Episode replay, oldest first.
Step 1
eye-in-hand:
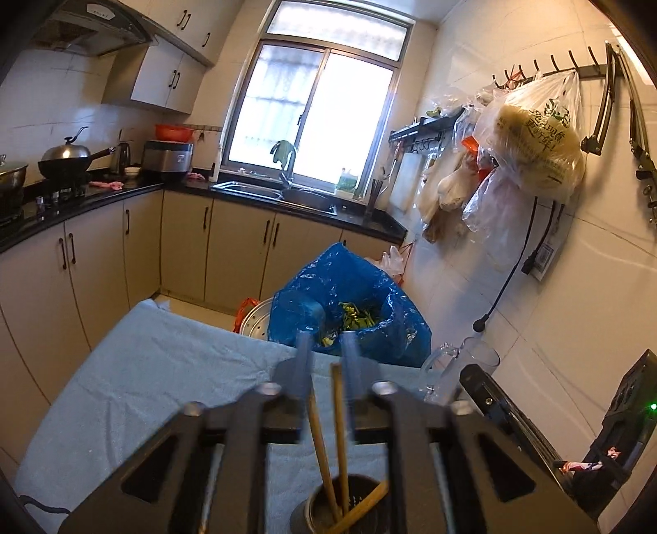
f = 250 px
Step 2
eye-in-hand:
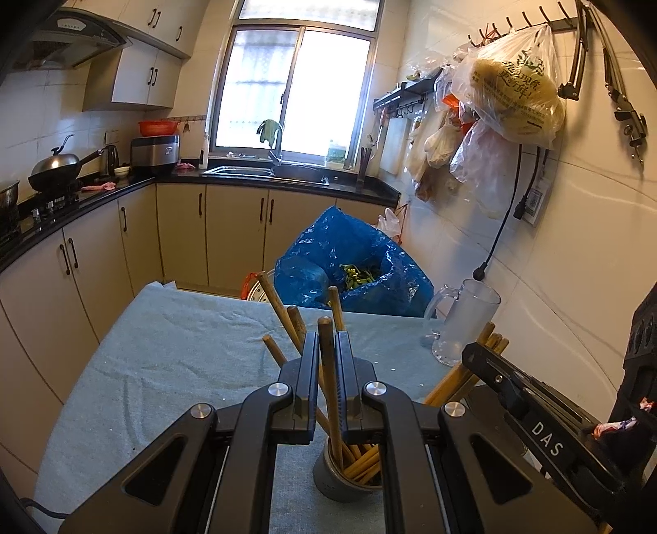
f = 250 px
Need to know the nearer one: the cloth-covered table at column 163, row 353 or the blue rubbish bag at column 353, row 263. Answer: cloth-covered table
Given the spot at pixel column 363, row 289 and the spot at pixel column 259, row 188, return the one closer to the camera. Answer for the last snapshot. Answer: spot at pixel column 363, row 289
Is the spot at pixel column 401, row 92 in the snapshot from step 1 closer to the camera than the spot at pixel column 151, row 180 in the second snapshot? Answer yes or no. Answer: no
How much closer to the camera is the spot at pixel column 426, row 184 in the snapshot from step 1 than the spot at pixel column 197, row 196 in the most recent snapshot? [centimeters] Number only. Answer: 21.8
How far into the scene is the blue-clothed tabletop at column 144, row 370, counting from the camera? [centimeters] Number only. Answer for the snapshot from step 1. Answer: 29.2
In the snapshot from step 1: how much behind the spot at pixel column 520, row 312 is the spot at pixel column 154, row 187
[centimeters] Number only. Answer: 63.5
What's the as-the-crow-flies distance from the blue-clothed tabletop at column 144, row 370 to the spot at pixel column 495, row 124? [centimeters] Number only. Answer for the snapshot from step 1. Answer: 76.8
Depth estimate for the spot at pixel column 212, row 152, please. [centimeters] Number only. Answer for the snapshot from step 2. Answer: 167.9
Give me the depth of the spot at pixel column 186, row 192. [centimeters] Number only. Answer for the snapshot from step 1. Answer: 121.7
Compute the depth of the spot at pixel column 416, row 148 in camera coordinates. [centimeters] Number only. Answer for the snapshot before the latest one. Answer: 132.4
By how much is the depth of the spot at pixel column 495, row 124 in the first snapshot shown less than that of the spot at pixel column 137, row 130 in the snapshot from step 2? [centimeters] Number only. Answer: 88.0
